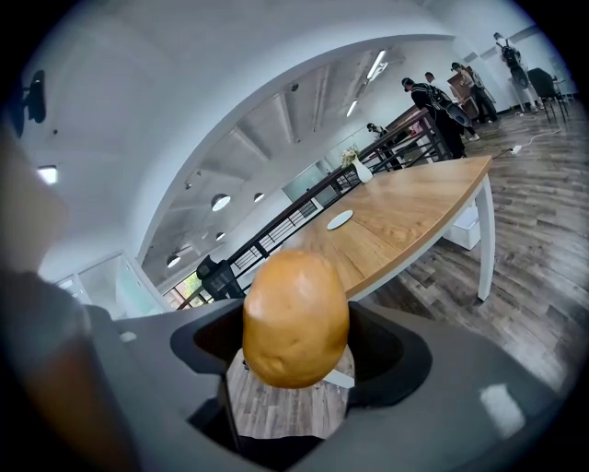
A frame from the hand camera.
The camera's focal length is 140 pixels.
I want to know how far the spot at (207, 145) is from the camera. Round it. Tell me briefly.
Maybe 1.3 m.
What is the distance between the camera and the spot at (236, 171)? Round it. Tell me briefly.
Roughly 5.2 m.
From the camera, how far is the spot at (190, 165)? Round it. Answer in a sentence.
The spot at (190, 165) sits about 1.4 m away.
